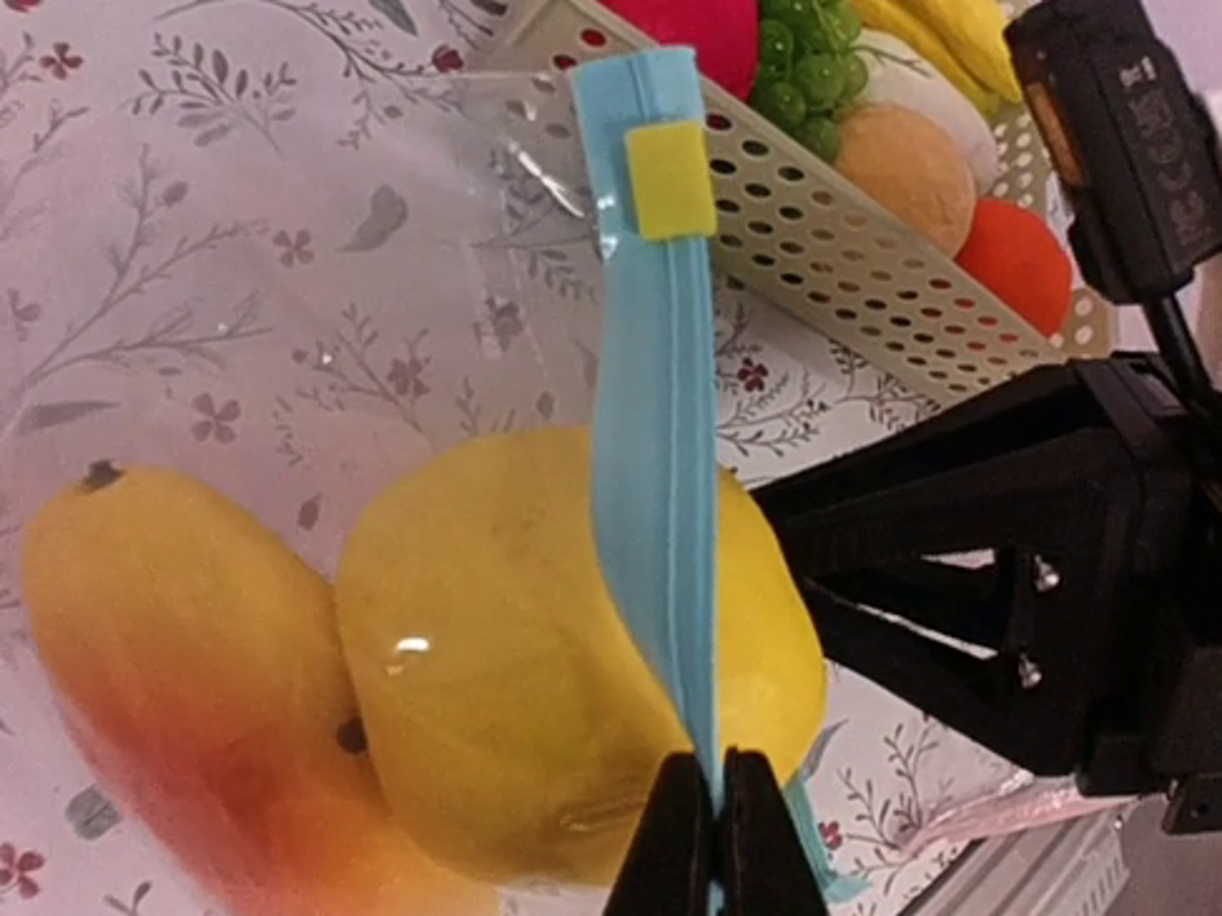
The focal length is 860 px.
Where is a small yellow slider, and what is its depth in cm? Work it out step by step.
Position in the image: (668, 176)
Edge pixels: (664, 125), (677, 239)
Span in the image = sqrt((677 - 664)^2 + (239 - 125)^2) = 115 px
Real span: about 1.3 cm
Distance = focal length * real span / span in the image = 860 * 1.3 / 115 = 9.7 cm
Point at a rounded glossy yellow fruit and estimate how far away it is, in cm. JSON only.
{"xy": [545, 663], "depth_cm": 11.5}
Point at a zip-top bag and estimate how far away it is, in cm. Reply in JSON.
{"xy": [244, 287], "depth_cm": 21.3}
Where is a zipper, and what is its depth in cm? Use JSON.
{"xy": [653, 437], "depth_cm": 9.4}
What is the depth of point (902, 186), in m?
0.298
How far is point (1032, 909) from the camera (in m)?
0.361
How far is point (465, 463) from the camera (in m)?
0.138
